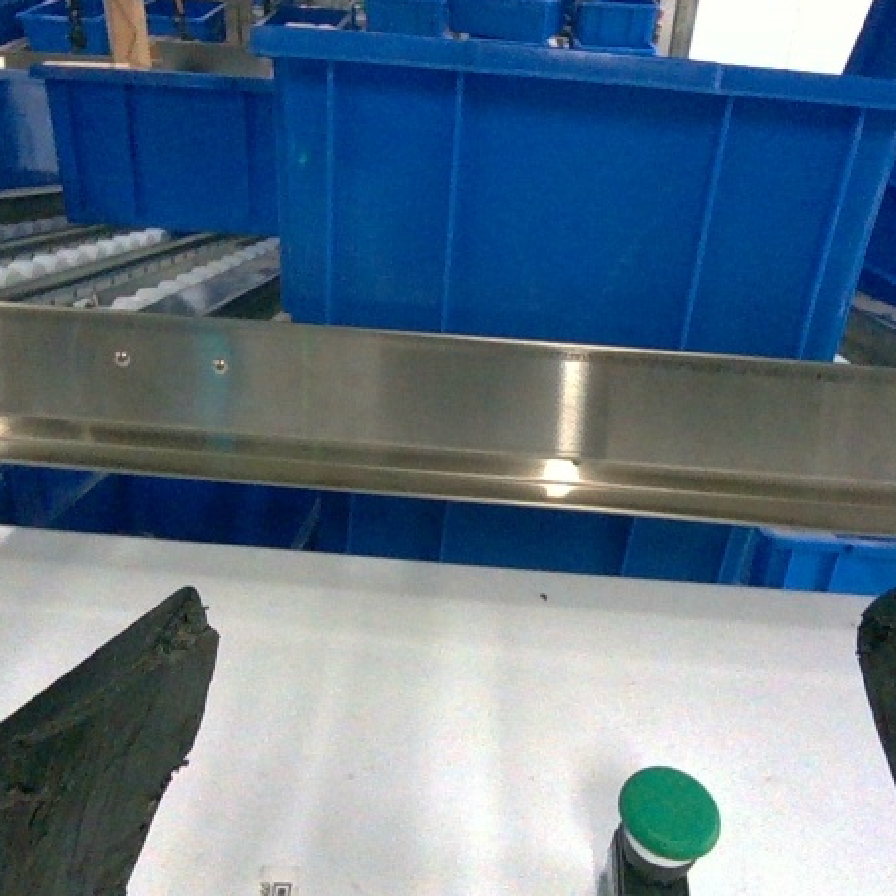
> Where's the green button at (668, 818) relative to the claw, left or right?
right
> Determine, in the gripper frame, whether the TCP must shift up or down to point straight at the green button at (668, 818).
down
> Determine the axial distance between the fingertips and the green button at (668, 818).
0.107 meters
